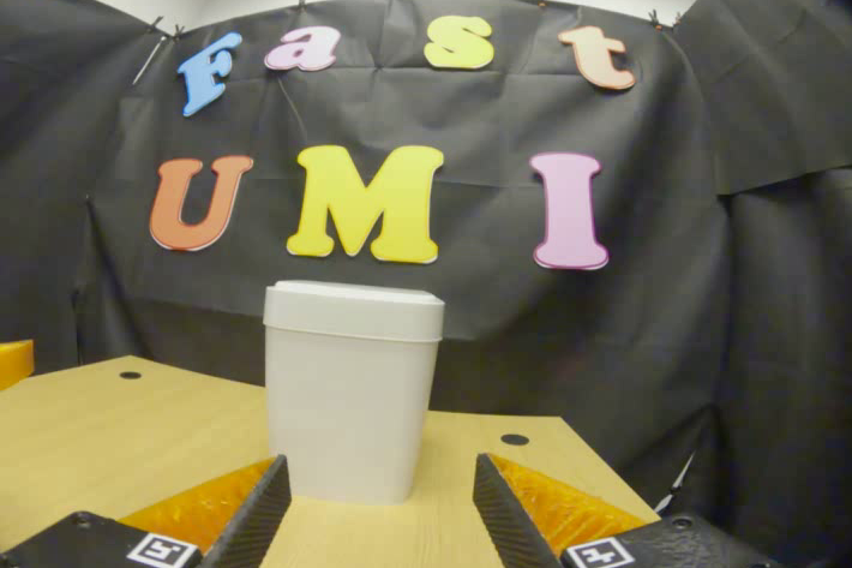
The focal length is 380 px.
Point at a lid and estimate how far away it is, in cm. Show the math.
Position in the image: (312, 306)
Edges: (265, 303), (441, 318)
Span in pixels = √((441 - 265)² + (318 - 303)²) = 177 px
Actual span ≈ 18.7 cm
Depth = focal length × actual span / span in pixels = 380 × 18.7 / 177 = 40.1 cm
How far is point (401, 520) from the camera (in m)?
0.382
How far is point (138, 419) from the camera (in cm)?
53.5
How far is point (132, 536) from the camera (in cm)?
6.1
